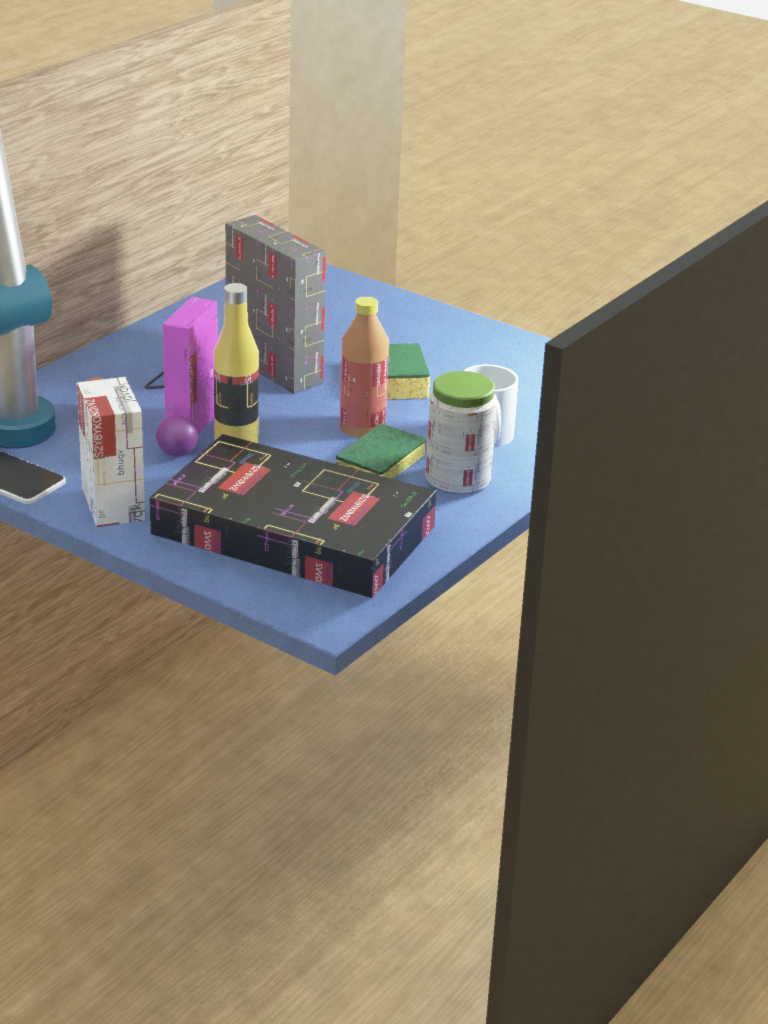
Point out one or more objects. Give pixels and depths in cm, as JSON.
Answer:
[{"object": "sponge", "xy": [383, 451], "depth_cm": 259.4}, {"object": "ball", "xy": [177, 435], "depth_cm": 257.9}]

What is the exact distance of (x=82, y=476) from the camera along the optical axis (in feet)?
8.23

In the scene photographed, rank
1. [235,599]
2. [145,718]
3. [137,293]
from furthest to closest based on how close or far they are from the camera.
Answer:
[145,718] > [137,293] > [235,599]

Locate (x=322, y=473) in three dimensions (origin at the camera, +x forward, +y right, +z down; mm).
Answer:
(2478, -79, -49)

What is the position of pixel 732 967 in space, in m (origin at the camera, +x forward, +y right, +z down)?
(2.750, 0.497, 0.650)

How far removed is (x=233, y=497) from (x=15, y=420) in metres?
0.38

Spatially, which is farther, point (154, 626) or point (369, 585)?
point (154, 626)

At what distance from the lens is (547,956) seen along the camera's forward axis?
2.36m

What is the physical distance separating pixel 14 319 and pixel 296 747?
95.0cm

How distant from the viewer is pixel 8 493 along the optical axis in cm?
250.3

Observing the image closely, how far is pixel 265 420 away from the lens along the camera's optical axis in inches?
106.77

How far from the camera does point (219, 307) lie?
9.920 ft

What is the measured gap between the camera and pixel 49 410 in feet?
8.67

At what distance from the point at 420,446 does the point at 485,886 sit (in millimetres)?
703

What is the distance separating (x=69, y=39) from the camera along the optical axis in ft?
20.55

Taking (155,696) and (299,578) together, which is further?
(155,696)

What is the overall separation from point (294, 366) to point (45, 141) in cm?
46.6

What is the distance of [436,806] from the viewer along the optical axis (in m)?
3.03
